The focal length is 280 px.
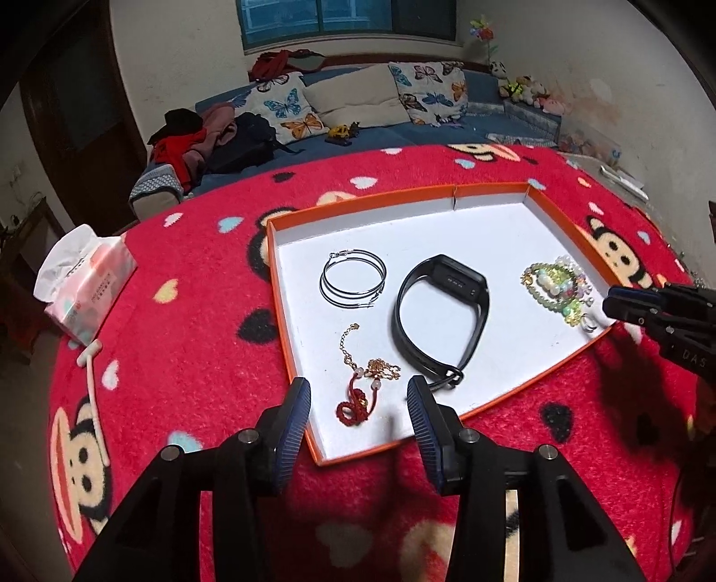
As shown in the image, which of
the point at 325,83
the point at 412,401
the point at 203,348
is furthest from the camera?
the point at 325,83

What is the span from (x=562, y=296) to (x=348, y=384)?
0.196 metres

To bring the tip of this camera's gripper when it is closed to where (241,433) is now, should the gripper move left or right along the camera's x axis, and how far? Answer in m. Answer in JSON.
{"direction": "left", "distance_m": 0.037}

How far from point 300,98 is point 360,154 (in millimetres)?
1334

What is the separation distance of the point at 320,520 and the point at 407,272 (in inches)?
7.30

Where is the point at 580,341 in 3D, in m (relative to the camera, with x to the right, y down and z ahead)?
(0.186, 0.025, 0.175)

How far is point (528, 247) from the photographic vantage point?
235mm

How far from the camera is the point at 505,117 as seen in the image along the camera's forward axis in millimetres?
1546

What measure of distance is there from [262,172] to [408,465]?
1.222 meters

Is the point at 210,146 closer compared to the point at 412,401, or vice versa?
the point at 412,401

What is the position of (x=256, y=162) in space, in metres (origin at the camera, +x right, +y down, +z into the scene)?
(-0.473, -0.688, 1.072)

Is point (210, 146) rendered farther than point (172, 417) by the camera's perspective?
Yes

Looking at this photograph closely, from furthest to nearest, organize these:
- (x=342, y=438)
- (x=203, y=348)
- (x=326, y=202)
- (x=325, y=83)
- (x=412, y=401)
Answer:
1. (x=325, y=83)
2. (x=326, y=202)
3. (x=203, y=348)
4. (x=342, y=438)
5. (x=412, y=401)

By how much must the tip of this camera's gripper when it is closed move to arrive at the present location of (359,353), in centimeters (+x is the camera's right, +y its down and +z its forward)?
(0.1, -0.8, 4.7)

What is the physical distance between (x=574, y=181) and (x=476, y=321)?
410mm

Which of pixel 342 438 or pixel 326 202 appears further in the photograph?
pixel 326 202

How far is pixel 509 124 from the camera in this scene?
1419 mm

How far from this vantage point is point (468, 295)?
192mm

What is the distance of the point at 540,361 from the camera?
0.169 m

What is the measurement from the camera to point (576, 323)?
0.183m

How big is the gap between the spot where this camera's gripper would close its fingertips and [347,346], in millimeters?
52

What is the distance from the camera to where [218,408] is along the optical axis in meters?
0.160

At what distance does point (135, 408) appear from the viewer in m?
0.157

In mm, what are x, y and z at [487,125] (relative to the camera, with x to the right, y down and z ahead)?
(873, -1269, 1406)

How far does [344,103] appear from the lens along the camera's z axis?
1.284m

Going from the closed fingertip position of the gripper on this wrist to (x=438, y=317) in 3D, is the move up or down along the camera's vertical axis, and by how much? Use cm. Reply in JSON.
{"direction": "up", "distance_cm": 3.0}

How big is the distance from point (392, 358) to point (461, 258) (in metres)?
0.112
